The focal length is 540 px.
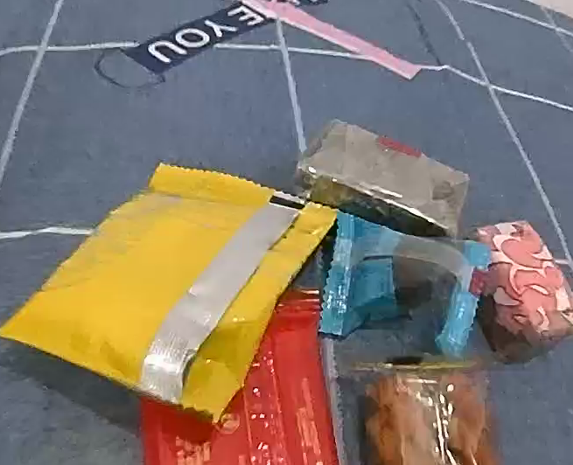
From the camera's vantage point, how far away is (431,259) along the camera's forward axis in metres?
0.171

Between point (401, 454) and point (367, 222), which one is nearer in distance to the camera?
point (401, 454)

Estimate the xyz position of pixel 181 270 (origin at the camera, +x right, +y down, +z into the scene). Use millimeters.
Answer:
(-31, 11, 155)

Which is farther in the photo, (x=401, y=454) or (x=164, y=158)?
(x=164, y=158)

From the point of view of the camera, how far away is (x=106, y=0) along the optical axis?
0.288m

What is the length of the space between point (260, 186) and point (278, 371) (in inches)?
2.88

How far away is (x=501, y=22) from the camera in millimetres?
369

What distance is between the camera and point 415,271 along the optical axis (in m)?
0.169

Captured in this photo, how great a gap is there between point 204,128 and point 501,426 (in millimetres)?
167

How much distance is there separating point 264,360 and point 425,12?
0.290 m

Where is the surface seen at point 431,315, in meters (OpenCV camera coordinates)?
(0.048, 0.026, 0.171)

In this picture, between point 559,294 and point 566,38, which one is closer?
point 559,294

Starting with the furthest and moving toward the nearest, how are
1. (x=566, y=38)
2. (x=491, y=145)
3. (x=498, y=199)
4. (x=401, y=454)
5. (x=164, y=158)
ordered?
1. (x=566, y=38)
2. (x=491, y=145)
3. (x=498, y=199)
4. (x=164, y=158)
5. (x=401, y=454)

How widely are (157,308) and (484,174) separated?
0.175 metres

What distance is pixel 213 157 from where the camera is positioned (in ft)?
0.714

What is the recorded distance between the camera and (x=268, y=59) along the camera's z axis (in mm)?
268

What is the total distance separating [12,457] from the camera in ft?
0.434

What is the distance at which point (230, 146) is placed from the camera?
0.734ft

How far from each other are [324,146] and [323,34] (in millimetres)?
129

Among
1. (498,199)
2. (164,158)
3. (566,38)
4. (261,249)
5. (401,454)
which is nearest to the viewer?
(401,454)

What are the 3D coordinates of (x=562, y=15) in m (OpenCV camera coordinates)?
(0.254, -0.215, 0.425)

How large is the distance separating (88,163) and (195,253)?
2.97 inches

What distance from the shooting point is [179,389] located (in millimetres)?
127
